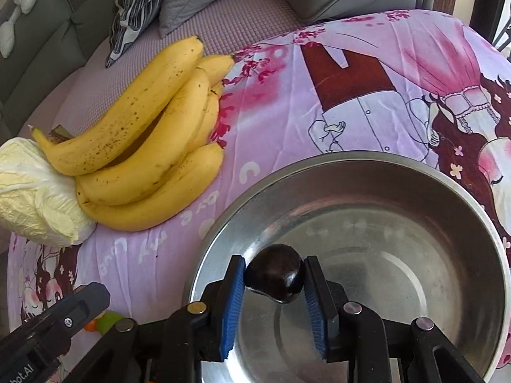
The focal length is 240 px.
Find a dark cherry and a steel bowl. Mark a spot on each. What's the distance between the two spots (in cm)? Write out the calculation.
Dark cherry: pixel (275, 277), depth ≈ 11.3 cm
Steel bowl: pixel (405, 192), depth ≈ 15.5 cm
Gap across the image ≈ 10.3 cm
Depth gap = 15.5 - 11.3 = 4.2 cm
Straight-line distance = sqrt(gap across the image^2 + depth gap^2) = sqrt(10.3^2 + 4.2^2) = 11.1 cm
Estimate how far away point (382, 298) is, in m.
0.152
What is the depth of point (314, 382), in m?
0.143
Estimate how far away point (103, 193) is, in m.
0.182
